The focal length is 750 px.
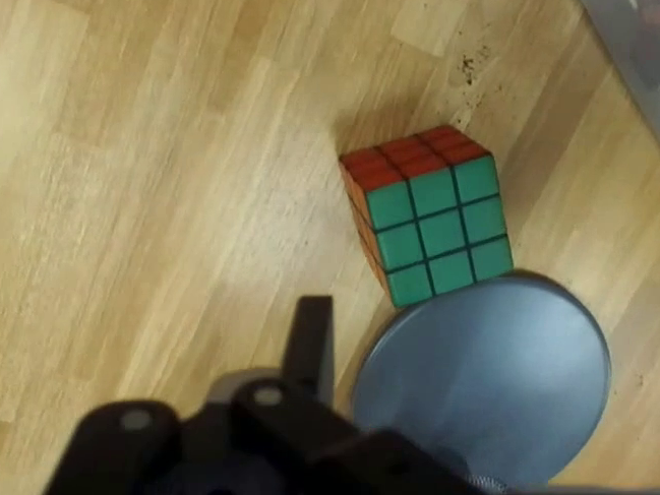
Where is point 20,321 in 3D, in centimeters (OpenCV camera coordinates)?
(-13.7, 3.3, 34.8)

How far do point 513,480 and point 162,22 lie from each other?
309mm

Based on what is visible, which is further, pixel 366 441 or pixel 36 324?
pixel 36 324

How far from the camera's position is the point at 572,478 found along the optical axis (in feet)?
1.44

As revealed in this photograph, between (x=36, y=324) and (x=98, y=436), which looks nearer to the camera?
(x=98, y=436)

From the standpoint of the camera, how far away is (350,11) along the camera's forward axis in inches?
12.54

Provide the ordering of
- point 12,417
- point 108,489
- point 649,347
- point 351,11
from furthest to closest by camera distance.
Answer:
point 649,347 → point 12,417 → point 351,11 → point 108,489

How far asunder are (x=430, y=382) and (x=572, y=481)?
0.405 feet

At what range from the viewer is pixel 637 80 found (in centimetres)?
33.4

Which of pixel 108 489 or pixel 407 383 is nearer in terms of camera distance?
pixel 108 489

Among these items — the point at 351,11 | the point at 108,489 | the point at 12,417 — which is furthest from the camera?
the point at 12,417

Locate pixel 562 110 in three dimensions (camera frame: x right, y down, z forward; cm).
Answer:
(11.2, -6.6, 35.0)

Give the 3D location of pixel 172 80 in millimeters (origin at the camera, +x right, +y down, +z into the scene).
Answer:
(-65, -70, 319)

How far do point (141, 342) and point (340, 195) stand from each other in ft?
0.38

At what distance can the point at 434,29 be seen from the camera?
327 mm

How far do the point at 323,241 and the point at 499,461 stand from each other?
0.17 m

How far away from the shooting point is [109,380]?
14.37 inches

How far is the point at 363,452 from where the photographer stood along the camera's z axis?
95mm

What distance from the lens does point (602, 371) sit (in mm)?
404

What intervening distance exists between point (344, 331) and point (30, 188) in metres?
0.16

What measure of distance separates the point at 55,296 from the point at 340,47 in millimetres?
168

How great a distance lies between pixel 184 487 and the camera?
0.11 meters

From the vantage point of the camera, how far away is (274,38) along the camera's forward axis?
0.32 m
